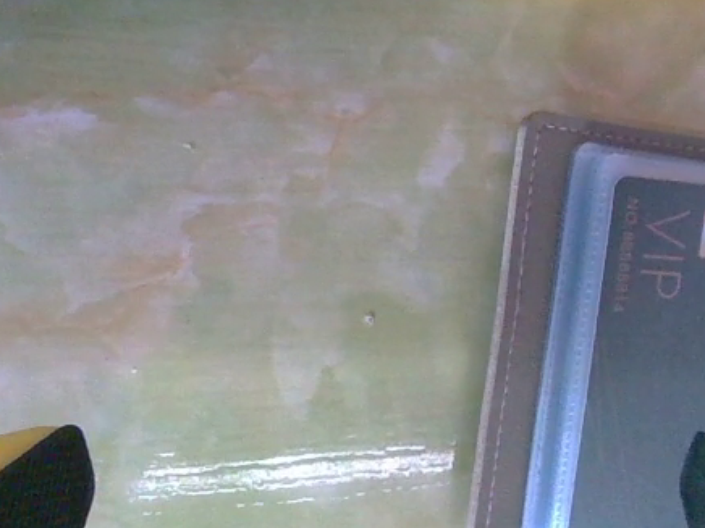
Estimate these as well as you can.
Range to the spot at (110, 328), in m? Roughly 0.141 m.
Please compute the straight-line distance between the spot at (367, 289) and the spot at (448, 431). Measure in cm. The distance is about 3.9 cm.
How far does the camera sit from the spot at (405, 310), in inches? Roughly 5.7 in.
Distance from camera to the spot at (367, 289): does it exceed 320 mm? No
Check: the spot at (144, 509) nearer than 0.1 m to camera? No
